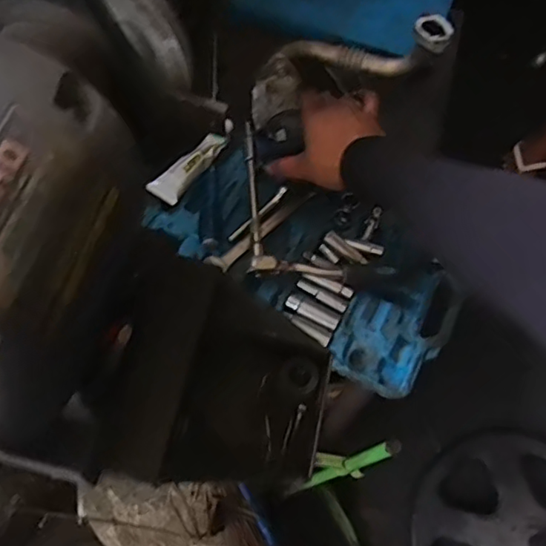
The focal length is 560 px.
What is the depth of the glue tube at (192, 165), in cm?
70.3
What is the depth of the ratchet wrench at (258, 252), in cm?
68.9
